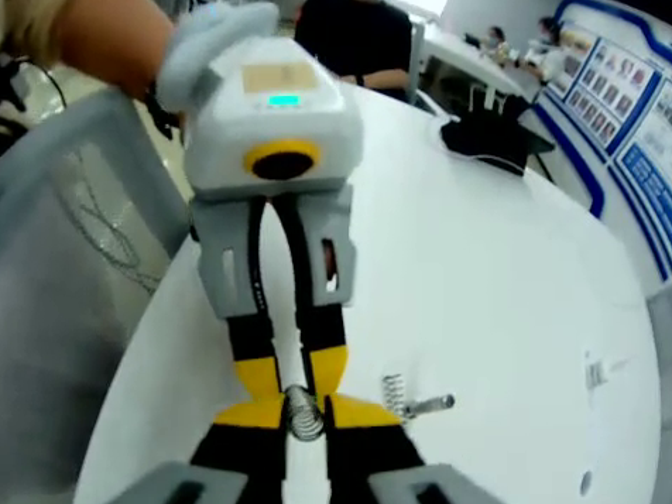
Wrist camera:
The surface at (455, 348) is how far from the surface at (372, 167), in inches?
10.4 inches
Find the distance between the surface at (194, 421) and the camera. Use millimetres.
178 millimetres
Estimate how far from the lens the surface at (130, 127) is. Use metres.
0.182 metres
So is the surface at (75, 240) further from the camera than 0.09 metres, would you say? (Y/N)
Y
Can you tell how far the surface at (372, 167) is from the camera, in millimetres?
409 millimetres
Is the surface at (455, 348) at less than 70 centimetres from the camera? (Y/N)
Y
